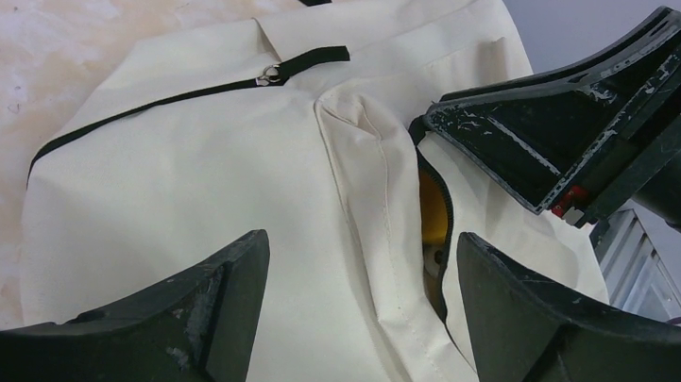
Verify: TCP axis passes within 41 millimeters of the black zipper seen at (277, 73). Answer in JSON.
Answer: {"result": false}
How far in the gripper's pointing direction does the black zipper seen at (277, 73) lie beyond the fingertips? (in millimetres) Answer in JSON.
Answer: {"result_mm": 139}
